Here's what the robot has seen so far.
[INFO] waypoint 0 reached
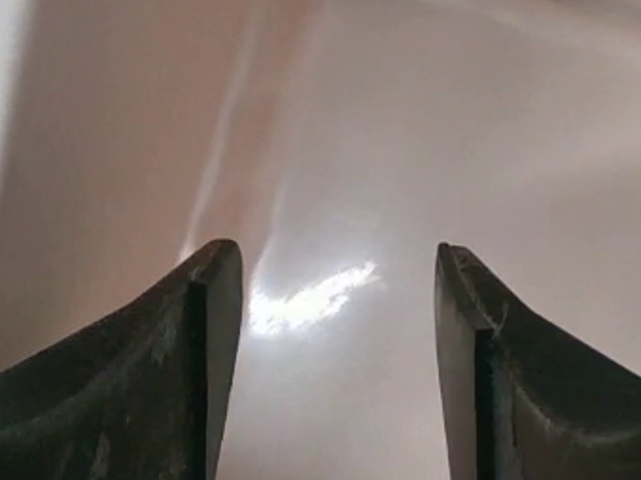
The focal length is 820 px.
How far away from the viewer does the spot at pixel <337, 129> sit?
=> Depth: 23.6 centimetres.
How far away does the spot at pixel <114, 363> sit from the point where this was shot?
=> The camera is 9.5 centimetres from the spot at pixel <114, 363>.
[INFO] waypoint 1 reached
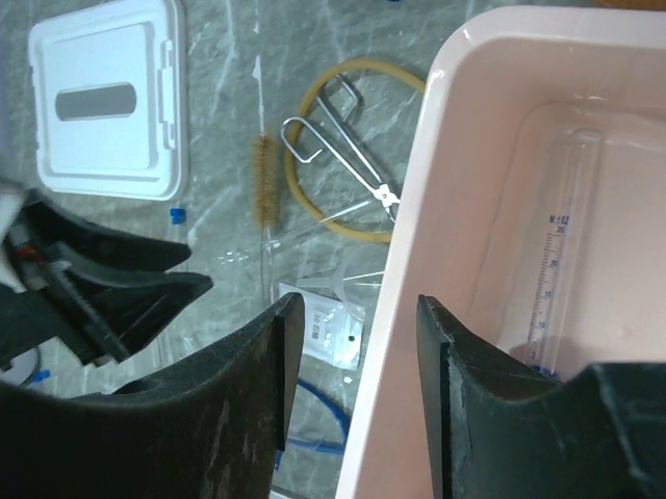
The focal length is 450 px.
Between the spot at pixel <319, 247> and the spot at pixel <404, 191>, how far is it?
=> ~21.6 centimetres
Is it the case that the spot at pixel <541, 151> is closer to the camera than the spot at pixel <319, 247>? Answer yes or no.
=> yes
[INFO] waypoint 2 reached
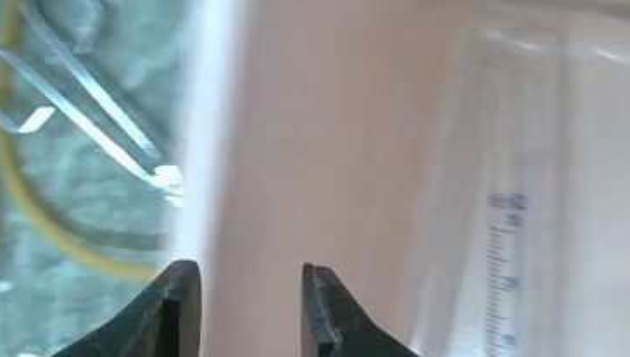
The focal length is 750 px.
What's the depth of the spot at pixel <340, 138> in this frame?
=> The depth is 21.2 centimetres.
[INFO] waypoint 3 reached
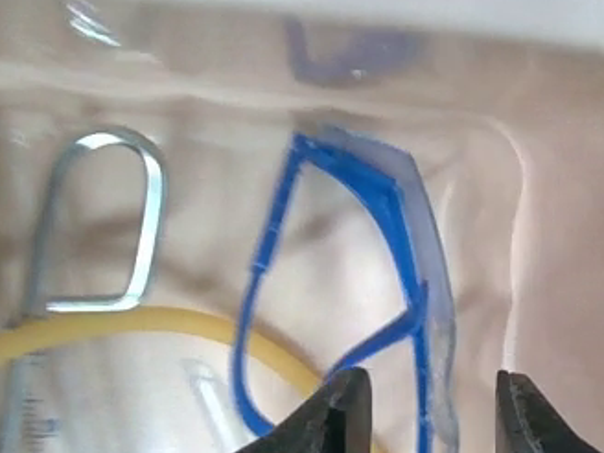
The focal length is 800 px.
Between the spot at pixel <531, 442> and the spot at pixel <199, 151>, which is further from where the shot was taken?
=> The spot at pixel <199, 151>, I'd say.
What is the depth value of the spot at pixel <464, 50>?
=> It's about 13.2 centimetres away.
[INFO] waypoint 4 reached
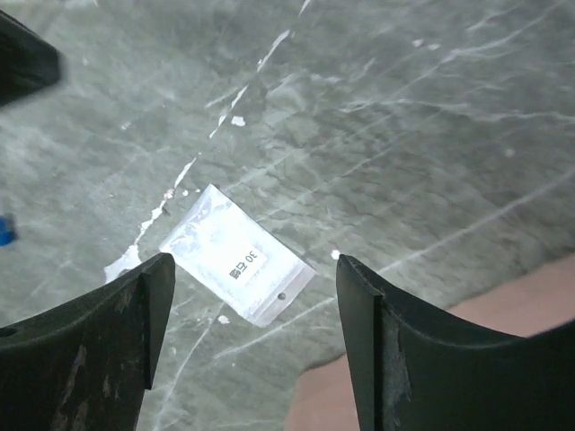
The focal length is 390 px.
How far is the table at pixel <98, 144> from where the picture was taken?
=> I'd estimate 25.5 centimetres.
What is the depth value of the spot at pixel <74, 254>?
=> Looks like 27.2 centimetres.
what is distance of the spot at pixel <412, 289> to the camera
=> Somewhere near 28.0 centimetres.
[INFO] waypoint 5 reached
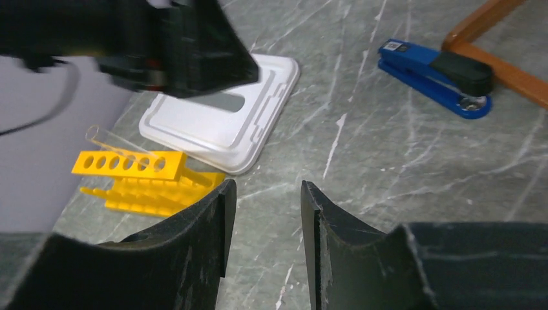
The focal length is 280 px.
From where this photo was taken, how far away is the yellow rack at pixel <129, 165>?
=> It's roughly 40.8 centimetres from the lens.
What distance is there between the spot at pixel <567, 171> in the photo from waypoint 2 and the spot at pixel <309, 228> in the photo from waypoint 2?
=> ~11.0 centimetres
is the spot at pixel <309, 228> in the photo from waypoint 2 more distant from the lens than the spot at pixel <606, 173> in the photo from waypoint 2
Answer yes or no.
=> no
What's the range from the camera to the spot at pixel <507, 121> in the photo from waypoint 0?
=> About 22.8 centimetres.
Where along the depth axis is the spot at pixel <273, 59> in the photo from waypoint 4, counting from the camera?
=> Roughly 24.4 centimetres.
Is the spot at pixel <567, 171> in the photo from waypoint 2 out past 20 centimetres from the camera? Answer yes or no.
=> yes
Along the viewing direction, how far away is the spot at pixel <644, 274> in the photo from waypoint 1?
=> It's roughly 25.9 centimetres from the lens.
